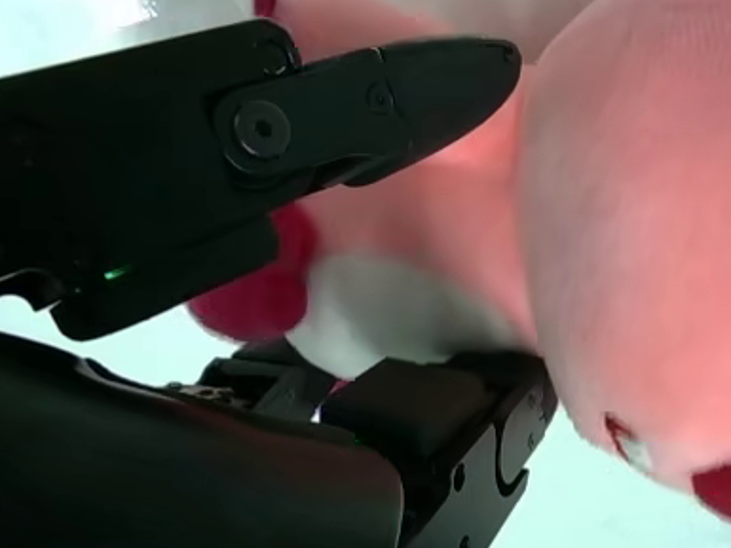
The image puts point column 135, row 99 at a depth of 7.8 cm.
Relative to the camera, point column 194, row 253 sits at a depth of 8.6 cm.
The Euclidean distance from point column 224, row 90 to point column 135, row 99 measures 1.0 cm.
